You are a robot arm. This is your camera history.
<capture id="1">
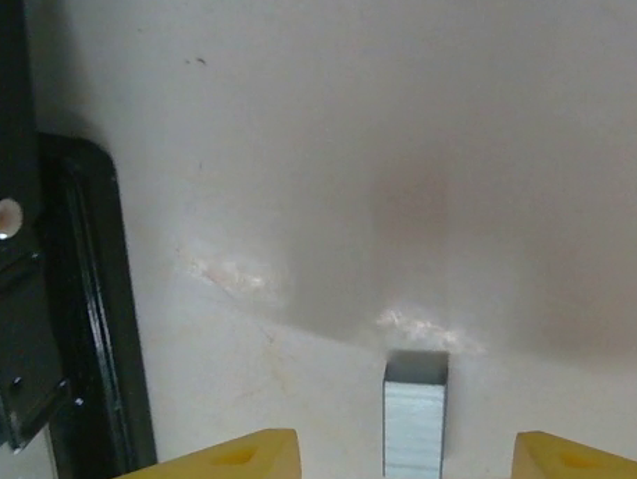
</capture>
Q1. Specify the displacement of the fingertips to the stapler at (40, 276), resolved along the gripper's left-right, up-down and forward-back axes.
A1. 62 mm left, then 28 mm up, then 12 mm forward.

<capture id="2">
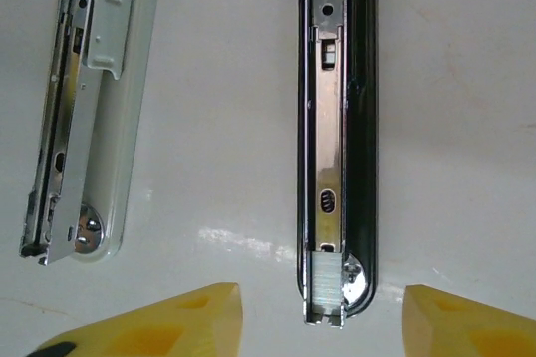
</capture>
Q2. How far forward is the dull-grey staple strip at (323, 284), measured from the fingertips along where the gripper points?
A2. 49 mm.

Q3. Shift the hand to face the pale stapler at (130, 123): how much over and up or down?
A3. 97 mm left, then 2 mm up.

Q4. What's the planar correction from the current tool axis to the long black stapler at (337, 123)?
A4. 6 mm right, then 20 mm up.

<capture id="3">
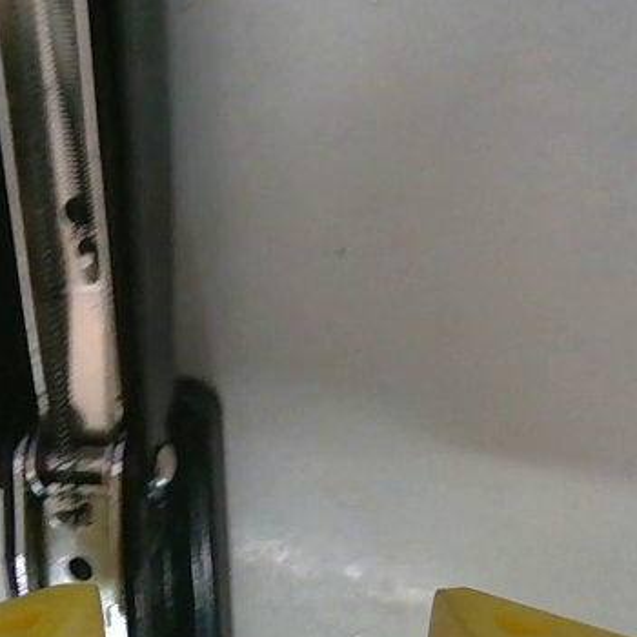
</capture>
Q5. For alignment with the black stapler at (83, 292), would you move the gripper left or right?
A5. Left.

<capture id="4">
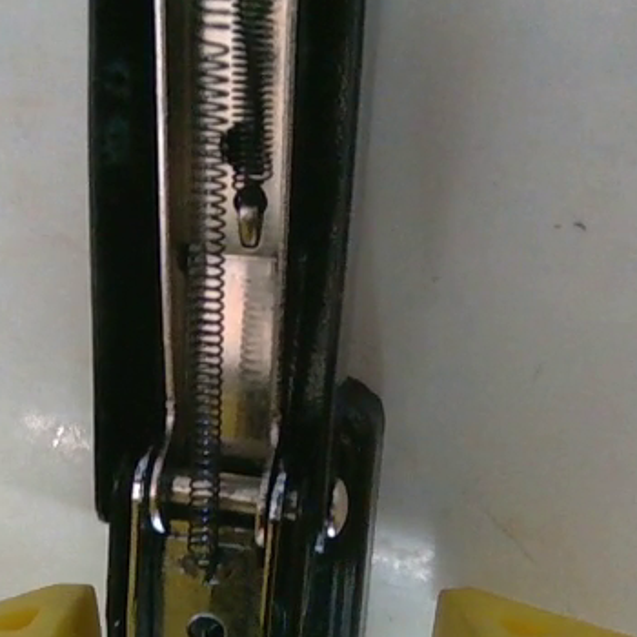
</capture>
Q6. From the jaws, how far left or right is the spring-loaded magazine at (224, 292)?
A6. 4 mm left.

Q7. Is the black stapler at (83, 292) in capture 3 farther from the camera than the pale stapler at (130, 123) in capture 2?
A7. No.

